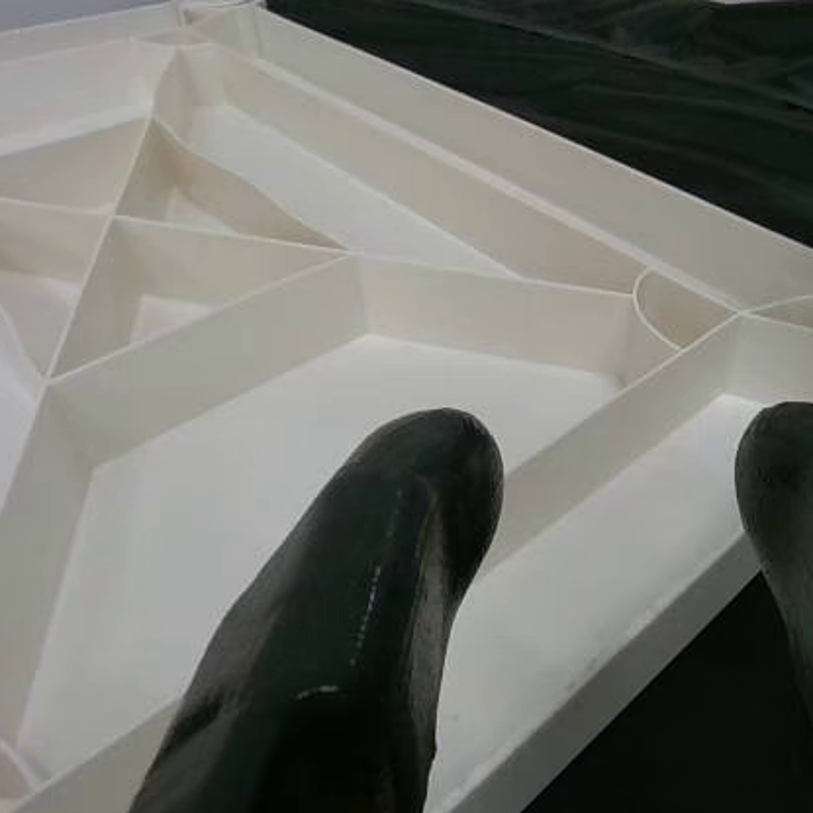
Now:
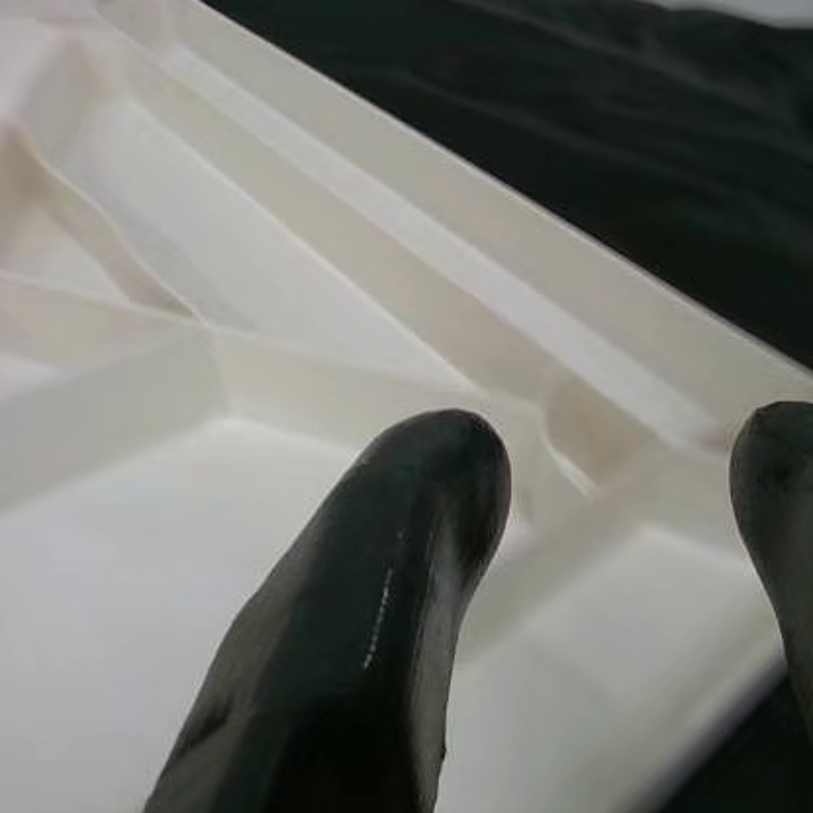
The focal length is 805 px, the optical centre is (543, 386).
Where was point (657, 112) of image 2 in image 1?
[633, 92]
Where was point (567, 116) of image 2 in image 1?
[553, 102]
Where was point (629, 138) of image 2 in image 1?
[611, 116]
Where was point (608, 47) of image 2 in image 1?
[583, 39]
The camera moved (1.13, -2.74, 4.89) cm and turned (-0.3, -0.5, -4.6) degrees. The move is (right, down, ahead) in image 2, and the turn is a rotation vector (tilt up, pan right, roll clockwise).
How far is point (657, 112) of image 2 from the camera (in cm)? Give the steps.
Same point in image 1: (633, 92)
Lens distortion: small
Without the rotation = (633, 92) rotated by (0.3, 0.5, 4.6) degrees = (664, 95)
Parallax in y = 95 - 112 = -17 px
Pixels from centre = 95 - 386 = -291 px
Depth = (focal length · move down - pixels from centre · move ahead) / parallax = (805 · (-2.74) - (-291) · 4.89) / (-17) = (-2205.7 - (-1422.99)) / (-17) = -782.71 / (-17) = 46.0 cm
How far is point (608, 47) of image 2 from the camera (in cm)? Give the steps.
Same point in image 1: (583, 39)
Lens distortion: small
Without the rotation = (583, 39) rotated by (0.3, 0.5, 4.6) degrees = (618, 38)
Parallax in x = 618 - 608 = 10 px
Pixels from centre = 618 - 543 = 75 px
Depth = (focal length · move right - pixels from centre · move ahead) / parallax = (805 · 1.13 - 75 · 4.89) / 10 = (909.65 - 366.75) / 10 = 542.9 / 10 = 54.3 cm
